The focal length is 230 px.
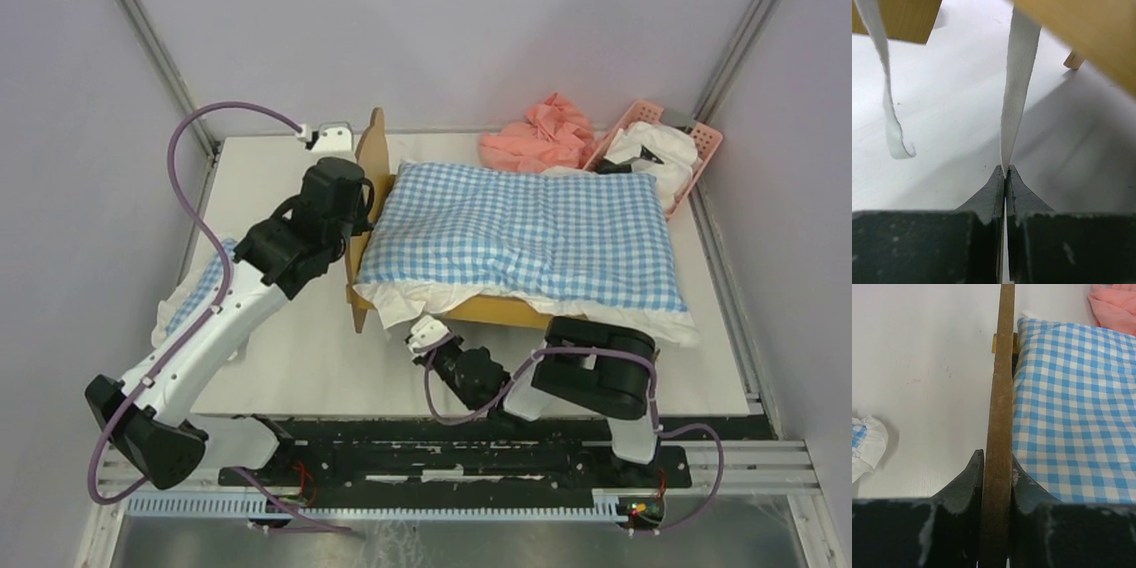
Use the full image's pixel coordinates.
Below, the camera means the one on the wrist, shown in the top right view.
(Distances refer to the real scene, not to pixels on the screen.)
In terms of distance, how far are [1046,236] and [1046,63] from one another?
37.8 cm

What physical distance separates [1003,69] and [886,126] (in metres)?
0.179

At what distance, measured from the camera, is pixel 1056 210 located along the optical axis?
222mm

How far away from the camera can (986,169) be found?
0.230 m

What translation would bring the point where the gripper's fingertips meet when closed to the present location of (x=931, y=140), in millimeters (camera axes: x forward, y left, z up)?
(85, 70, 18)

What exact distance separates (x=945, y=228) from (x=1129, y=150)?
32.7 cm

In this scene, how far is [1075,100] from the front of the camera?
0.333 meters

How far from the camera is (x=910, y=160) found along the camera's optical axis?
0.714 feet

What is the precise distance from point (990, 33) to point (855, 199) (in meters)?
0.314

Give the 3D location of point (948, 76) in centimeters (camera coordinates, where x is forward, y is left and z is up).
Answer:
(29.5, 5.8, 8.2)

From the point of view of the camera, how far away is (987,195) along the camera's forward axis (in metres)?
0.092

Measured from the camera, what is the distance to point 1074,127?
29.7 centimetres

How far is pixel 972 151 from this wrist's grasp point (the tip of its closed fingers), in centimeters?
9.4

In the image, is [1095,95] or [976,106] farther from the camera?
[1095,95]

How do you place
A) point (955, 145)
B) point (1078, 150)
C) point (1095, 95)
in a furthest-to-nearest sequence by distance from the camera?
point (1095, 95)
point (1078, 150)
point (955, 145)

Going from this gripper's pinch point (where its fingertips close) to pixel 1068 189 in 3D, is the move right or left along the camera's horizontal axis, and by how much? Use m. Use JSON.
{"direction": "right", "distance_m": 0.071}

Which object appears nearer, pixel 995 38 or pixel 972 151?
pixel 972 151

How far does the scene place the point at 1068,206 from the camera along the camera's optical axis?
22.8 centimetres

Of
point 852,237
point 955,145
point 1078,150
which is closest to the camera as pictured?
point 852,237

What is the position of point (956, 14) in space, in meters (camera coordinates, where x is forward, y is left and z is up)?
(0.388, 0.063, 0.213)

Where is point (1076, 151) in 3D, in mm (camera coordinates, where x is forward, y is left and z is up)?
(273, -100, -12)

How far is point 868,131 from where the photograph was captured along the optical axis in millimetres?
224

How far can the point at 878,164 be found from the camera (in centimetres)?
20.8

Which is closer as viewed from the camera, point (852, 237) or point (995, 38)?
point (852, 237)

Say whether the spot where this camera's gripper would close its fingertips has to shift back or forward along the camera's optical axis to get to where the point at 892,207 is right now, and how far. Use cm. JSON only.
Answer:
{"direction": "forward", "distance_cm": 4.0}

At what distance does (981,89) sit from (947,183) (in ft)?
0.449
